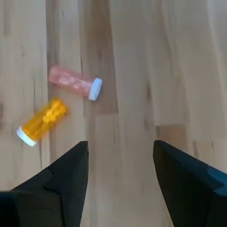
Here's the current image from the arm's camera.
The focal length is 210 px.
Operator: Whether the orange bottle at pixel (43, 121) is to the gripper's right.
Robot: no
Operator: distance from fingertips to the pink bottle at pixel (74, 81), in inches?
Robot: 6.5
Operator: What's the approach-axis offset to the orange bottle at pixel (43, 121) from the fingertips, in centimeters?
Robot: 12.6
